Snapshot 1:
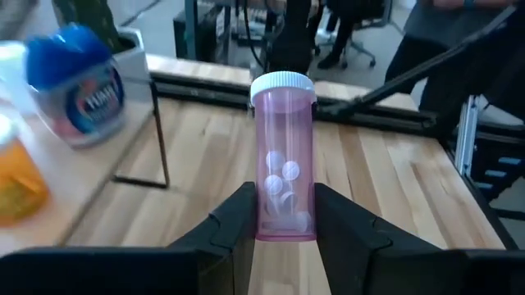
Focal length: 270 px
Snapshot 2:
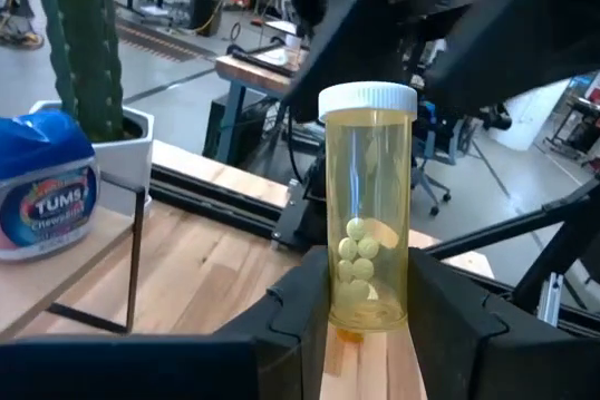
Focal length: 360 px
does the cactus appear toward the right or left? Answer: left
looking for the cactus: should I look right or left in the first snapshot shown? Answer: left
